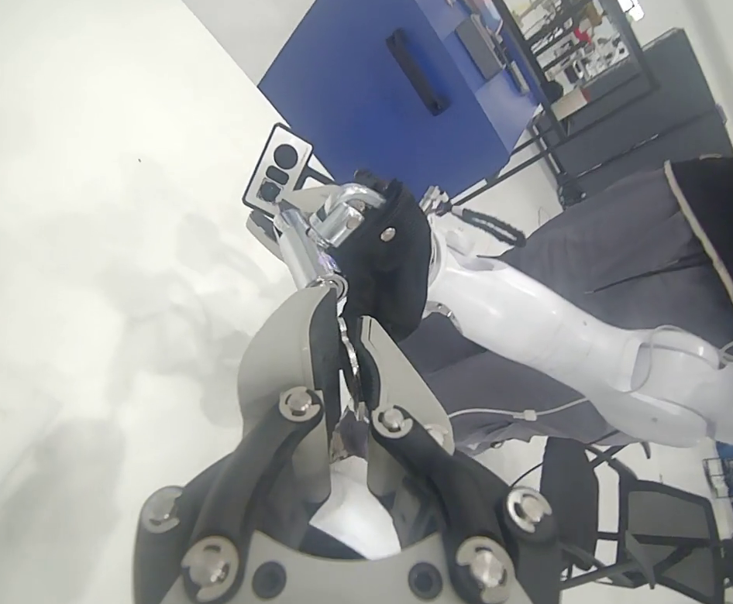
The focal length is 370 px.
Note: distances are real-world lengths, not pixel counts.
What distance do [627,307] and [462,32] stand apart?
0.593 metres

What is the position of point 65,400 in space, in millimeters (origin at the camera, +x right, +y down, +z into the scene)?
(-224, 73, 255)

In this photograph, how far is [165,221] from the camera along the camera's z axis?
1.182 feet

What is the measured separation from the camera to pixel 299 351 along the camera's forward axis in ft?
0.353

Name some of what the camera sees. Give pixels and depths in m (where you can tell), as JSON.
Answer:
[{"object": "lock", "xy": [304, 248], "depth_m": 0.146}, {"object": "key", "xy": [349, 365]}]

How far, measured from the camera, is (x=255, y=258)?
0.420 meters

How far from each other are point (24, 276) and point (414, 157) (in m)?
0.595

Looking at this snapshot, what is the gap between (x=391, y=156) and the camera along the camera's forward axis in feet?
2.284

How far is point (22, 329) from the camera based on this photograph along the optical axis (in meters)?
0.252

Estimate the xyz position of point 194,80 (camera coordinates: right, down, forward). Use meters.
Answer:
(-0.207, -0.268, 0.445)

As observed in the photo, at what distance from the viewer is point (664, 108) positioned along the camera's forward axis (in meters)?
3.461

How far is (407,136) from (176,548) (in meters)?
0.698

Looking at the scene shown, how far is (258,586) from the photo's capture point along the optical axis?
57 mm

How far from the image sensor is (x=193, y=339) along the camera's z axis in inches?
13.38

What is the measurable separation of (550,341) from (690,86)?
14.655 ft

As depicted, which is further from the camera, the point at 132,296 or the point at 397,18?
the point at 397,18

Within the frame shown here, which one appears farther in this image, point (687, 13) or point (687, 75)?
point (687, 13)

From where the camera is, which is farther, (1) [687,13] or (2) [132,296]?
(1) [687,13]
